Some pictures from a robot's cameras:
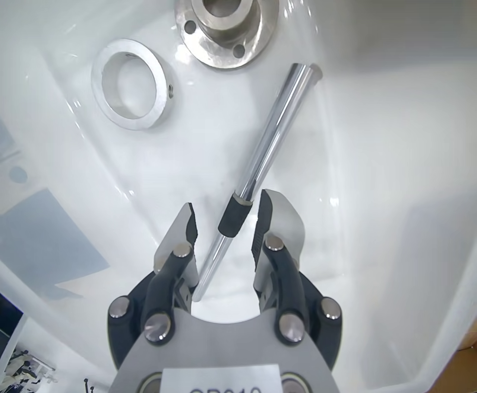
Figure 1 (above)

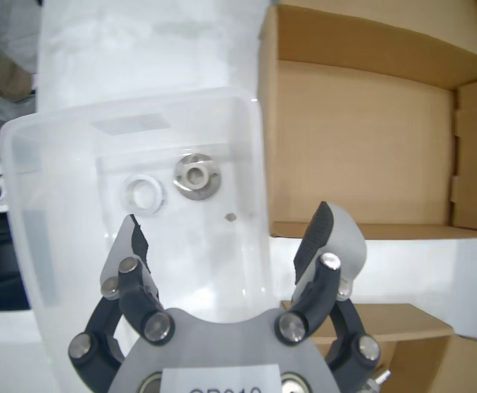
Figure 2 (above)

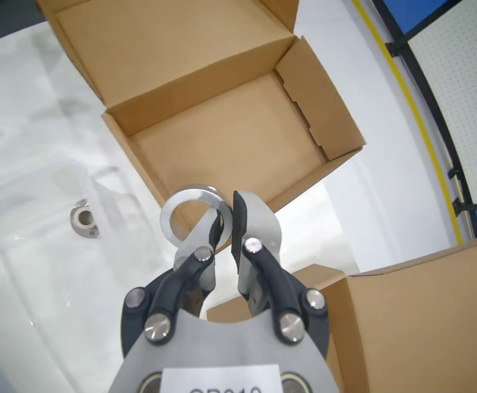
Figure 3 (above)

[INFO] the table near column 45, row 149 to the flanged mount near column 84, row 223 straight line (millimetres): 123
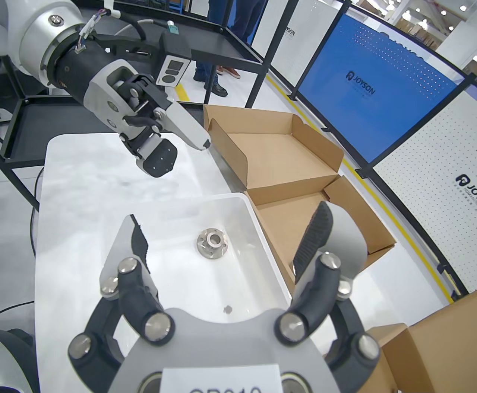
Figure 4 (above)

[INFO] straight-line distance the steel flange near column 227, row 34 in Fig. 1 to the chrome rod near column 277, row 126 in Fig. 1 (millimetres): 64
